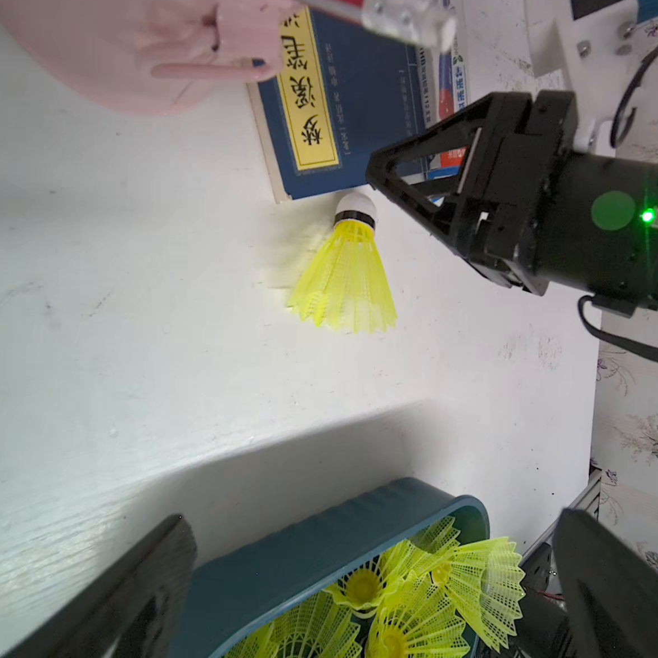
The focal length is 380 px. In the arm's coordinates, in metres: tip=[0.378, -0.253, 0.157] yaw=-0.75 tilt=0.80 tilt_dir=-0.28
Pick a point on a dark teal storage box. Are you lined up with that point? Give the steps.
Dark teal storage box: at (252, 584)
Spot straight below the gripper: (199, 389)
Gap right in the image: about 0.008 m
Gap up in the image: about -0.087 m
Image right, in the arm's axes = (cos(yaw), sin(yaw)) = (cos(-0.75), sin(-0.75)) = (0.732, -0.682)
Image up, in the arm's axes = (-sin(yaw), cos(yaw)) = (0.682, 0.732)
Move = gap right * image right + gap up * image up = 0.008 * (0.732, -0.682) + (-0.087) * (0.682, 0.732) = (-0.053, -0.069) m
Goal = tip + move = (0.378, -0.253) + (-0.053, -0.069) = (0.325, -0.322) m
Length of the move = sqrt((-0.053)^2 + (-0.069)^2) = 0.087 m
Lined up (within 0.02 m)? 0.087 >= 0.02, so no
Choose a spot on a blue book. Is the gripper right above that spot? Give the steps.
Blue book: at (342, 106)
Spot straight below the gripper: (199, 389)
Gap right in the image: about 0.087 m
Gap up in the image: about 0.148 m
Image right, in the arm's axes = (cos(yaw), sin(yaw)) = (cos(-0.75), sin(-0.75)) = (0.732, -0.682)
Image up, in the arm's axes = (-sin(yaw), cos(yaw)) = (0.682, 0.732)
Move = gap right * image right + gap up * image up = 0.087 * (0.732, -0.682) + 0.148 * (0.682, 0.732) = (0.165, 0.049) m
Goal = tip + move = (0.378, -0.253) + (0.165, 0.049) = (0.543, -0.204) m
Length of the move = sqrt(0.165^2 + 0.049^2) = 0.172 m
Lined up (within 0.02 m)? 0.172 >= 0.02, so no
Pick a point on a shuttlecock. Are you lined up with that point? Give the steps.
Shuttlecock: at (477, 572)
Spot straight below the gripper: (199, 389)
Gap right in the image: about 0.154 m
Gap up in the image: about -0.143 m
Image right, in the arm's axes = (cos(yaw), sin(yaw)) = (cos(-0.75), sin(-0.75)) = (0.732, -0.682)
Image up, in the arm's axes = (-sin(yaw), cos(yaw)) = (0.682, 0.732)
Move = gap right * image right + gap up * image up = 0.154 * (0.732, -0.682) + (-0.143) * (0.682, 0.732) = (0.015, -0.210) m
Goal = tip + move = (0.378, -0.253) + (0.015, -0.210) = (0.393, -0.463) m
Length of the move = sqrt(0.015^2 + (-0.210)^2) = 0.211 m
Lined up (within 0.02 m)? 0.211 >= 0.02, so no
